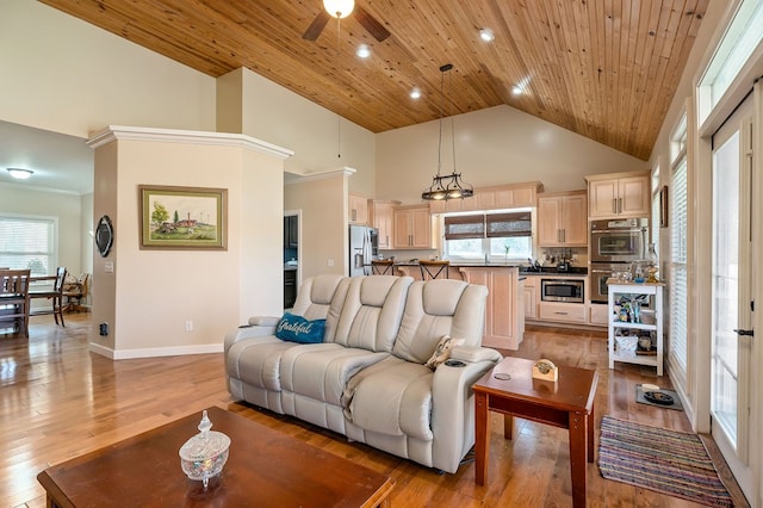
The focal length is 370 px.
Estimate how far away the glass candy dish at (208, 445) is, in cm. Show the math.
Opposite edges: (204, 410), (207, 489)
Actual size ≈ 28.1 cm
Size in the image = √((207 - 204)² + (489 - 410)²) = 79 px
Depth = focal length × actual size / size in the image = 370 × 28.1 / 79 = 131.6 cm
